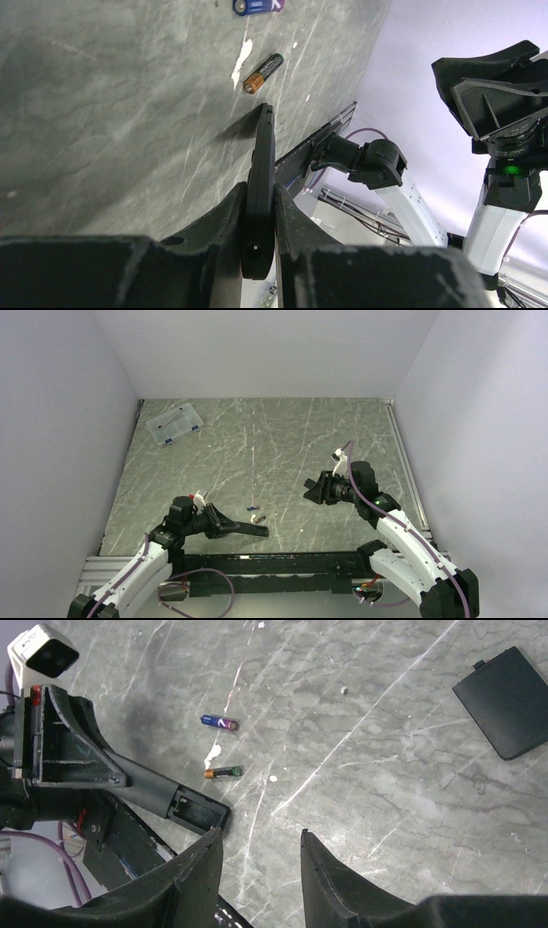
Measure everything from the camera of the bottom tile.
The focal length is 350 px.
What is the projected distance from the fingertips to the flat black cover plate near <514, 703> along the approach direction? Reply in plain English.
To be level with the flat black cover plate near <514, 703>, the gripper must still advance 8.4 centimeters.

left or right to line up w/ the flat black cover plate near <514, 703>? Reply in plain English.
Measured against the claw, the flat black cover plate near <514, 703> lies right.

